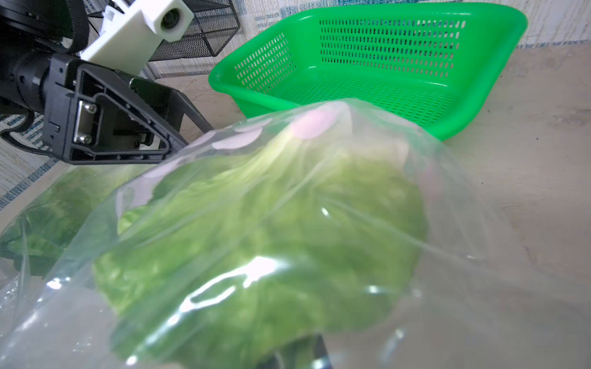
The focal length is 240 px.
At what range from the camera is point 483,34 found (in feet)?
1.025

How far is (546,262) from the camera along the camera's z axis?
0.205m

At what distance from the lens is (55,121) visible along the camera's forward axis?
170 mm

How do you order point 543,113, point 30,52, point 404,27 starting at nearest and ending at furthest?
point 30,52 → point 543,113 → point 404,27

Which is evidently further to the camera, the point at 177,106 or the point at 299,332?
the point at 177,106

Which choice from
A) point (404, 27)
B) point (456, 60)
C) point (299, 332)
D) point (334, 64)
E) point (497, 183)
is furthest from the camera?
point (334, 64)

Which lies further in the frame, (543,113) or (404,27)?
(404,27)

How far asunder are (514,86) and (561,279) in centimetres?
27.5

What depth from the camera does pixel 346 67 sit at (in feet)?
1.533

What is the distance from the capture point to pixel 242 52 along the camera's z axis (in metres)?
0.408

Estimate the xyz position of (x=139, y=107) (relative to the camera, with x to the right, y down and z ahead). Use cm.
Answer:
(-11.2, -5.2, 16.7)

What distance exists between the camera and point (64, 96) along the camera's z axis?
0.166 meters

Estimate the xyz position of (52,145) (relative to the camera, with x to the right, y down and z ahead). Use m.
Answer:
(-0.180, -0.027, 0.173)

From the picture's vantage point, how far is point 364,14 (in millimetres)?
402

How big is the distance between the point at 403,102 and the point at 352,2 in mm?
234

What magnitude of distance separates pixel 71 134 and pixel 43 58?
0.083 metres

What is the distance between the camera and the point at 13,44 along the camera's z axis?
18.8 centimetres

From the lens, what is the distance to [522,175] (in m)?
0.258

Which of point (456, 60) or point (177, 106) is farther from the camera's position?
point (456, 60)

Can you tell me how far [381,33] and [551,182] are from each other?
0.305 meters

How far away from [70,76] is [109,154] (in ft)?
0.186

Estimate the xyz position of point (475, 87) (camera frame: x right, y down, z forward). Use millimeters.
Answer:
(171, -85, 226)
